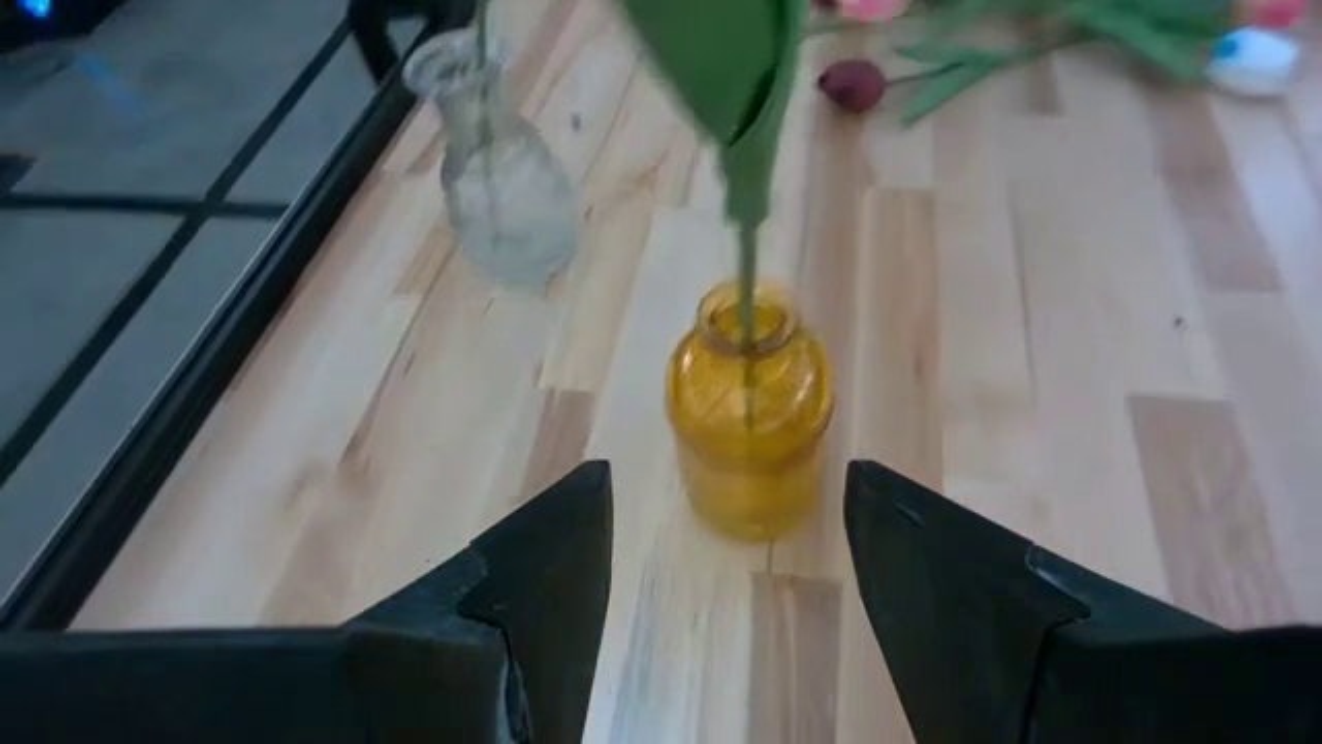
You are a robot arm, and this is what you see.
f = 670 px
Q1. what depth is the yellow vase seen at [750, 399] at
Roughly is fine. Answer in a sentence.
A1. The estimated depth of the yellow vase seen at [750, 399] from the camera is 9 in.

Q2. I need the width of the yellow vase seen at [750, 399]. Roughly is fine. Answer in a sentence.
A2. The breadth of the yellow vase seen at [750, 399] is about 2 in.

